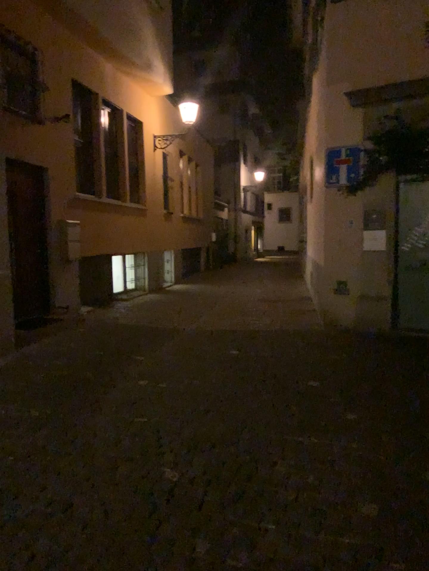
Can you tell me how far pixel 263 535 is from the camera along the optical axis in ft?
7.87

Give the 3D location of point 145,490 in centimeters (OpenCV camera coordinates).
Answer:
(-40, 125, 280)

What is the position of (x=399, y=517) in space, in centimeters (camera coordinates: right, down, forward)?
(98, 125, 250)

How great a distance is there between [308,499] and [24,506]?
158 cm

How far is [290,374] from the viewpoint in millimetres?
4781

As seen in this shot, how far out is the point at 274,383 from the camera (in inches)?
179

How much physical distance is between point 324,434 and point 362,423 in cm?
36

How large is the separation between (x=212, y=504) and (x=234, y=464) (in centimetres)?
44

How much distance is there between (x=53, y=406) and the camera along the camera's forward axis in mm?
4059

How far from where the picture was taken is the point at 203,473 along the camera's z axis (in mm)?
2982

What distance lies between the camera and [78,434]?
3521 mm

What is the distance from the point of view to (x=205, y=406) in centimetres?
405

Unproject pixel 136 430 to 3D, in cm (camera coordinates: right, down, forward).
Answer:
(-58, 115, 359)

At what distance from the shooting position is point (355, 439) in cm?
337

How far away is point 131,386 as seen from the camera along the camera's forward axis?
15.1 ft
